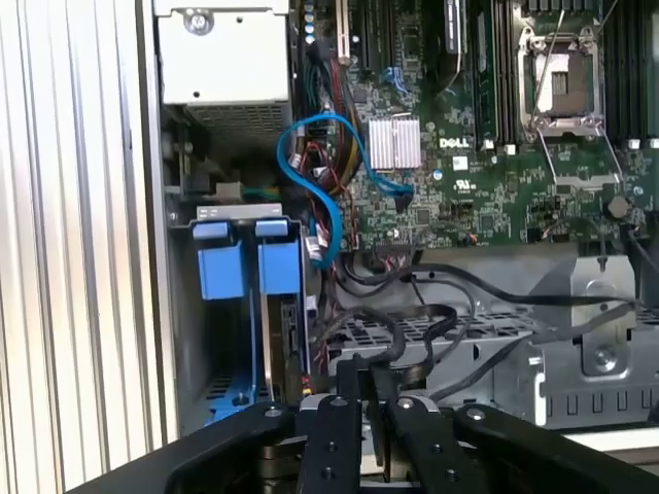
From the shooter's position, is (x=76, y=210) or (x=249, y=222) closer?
(x=249, y=222)

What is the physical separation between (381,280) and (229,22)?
222 mm

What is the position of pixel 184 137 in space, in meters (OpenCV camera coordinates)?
(-0.081, -0.065, 0.228)

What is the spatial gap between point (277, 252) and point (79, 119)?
261 millimetres

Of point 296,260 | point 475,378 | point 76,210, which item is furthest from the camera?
point 76,210

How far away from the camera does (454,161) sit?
358 millimetres

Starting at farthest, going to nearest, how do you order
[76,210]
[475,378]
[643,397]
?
[76,210] > [643,397] > [475,378]

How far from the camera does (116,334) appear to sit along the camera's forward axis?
358mm

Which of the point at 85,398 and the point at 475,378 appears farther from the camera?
the point at 85,398

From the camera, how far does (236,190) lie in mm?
264

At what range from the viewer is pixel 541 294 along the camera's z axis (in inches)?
12.56

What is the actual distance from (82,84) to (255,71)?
0.783 ft

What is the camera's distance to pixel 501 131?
346 mm

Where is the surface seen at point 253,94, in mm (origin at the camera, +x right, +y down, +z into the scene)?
(-37, -79, 202)

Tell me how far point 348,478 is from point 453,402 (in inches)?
9.02

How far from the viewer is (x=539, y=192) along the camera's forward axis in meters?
0.37

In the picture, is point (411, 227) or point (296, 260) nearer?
point (296, 260)

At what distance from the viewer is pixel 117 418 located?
35.9 centimetres

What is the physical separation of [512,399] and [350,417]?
200 mm

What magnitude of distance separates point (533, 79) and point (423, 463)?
14.96 inches

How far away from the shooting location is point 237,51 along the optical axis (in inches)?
7.91

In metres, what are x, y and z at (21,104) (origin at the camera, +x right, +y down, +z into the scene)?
(-0.264, -0.127, 0.346)

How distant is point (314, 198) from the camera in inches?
11.46
